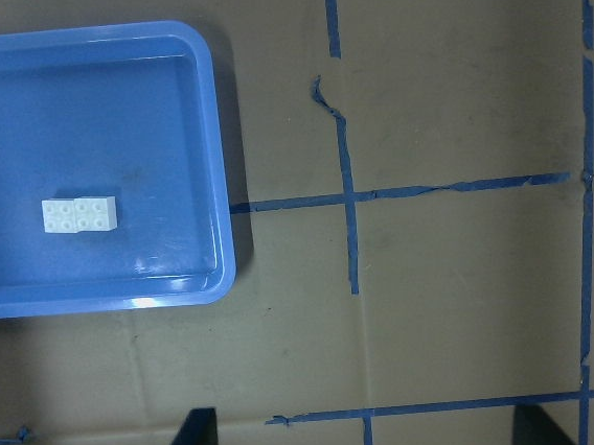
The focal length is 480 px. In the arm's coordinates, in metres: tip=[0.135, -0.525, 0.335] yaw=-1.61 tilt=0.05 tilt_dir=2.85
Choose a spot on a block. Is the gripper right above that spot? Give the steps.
Block: at (58, 210)
Spot straight below the gripper: (343, 251)
Offset right in the image ≈ -0.276 m
Offset up in the image ≈ 0.048 m
Image right, in the arm's axes = (cos(yaw), sin(yaw)) = (cos(-1.61), sin(-1.61)) = (-0.039, -0.999)
Image up, in the arm's axes = (-sin(yaw), cos(yaw)) = (0.999, -0.039)
Move = offset right × image right + offset up × image up = -0.276 × (-0.039, -0.999) + 0.048 × (0.999, -0.039) = (0.059, 0.274) m
Target = tip + move = (0.135, -0.525) + (0.059, 0.274) = (0.194, -0.251) m
Length of the move = √(0.059² + 0.274²) = 0.280 m
Lined up (within 0.02 m)? 0.280 ≥ 0.02, so no
